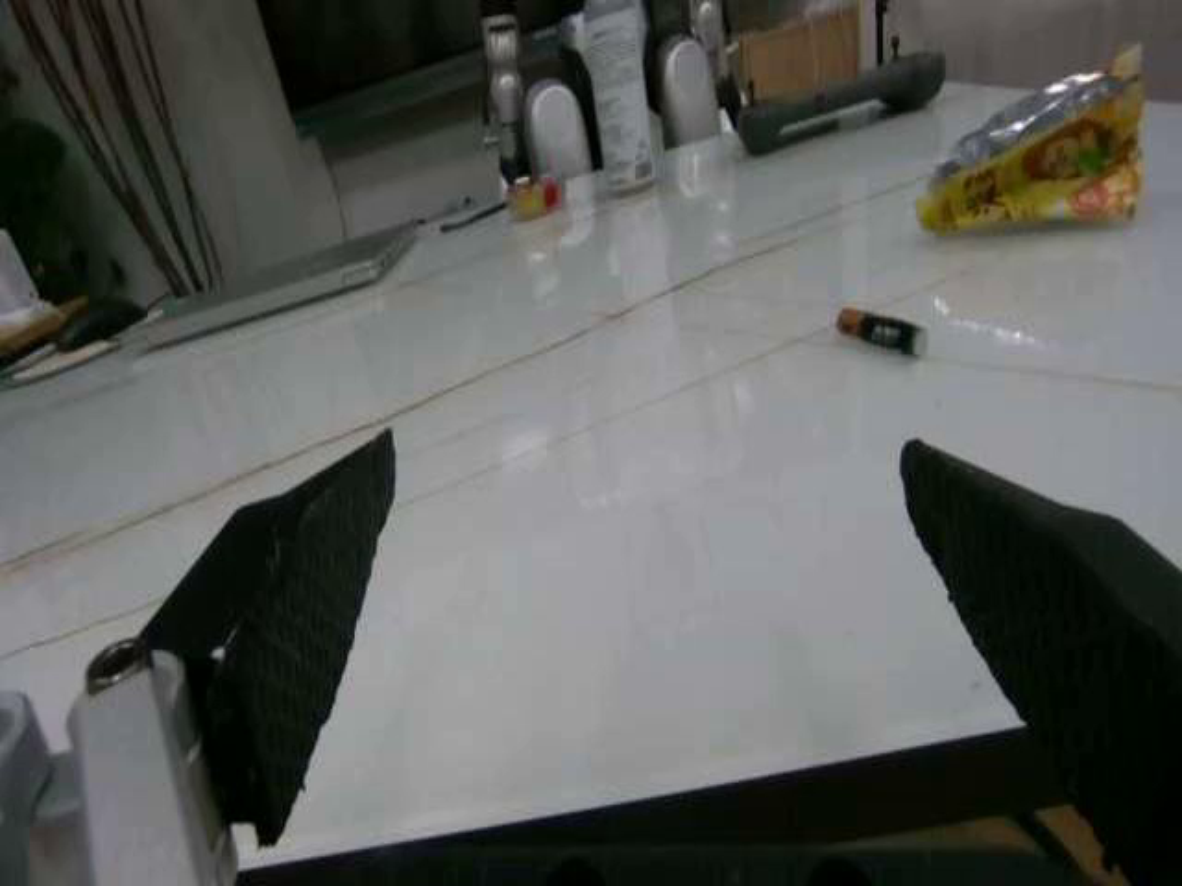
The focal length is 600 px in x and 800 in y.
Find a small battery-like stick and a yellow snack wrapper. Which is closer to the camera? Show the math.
Small battery-like stick: pixel (878, 333), depth ≈ 27.4 cm
Yellow snack wrapper: pixel (1035, 167), depth ≈ 33.5 cm
Depths: 27.4 < 33.5
Closer: small battery-like stick
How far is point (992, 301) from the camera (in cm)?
28.6
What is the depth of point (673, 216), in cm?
54.8
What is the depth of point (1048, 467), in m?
0.195
